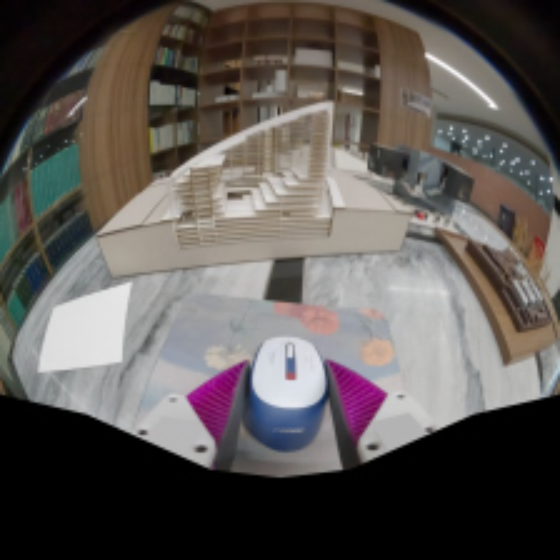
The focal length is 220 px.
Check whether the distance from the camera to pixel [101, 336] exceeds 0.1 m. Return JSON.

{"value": true}

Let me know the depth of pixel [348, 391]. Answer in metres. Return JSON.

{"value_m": 0.112}

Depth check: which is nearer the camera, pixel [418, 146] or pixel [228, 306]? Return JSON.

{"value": "pixel [228, 306]"}

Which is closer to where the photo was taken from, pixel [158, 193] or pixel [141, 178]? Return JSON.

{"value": "pixel [158, 193]"}

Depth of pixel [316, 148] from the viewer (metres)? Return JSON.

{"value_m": 0.258}

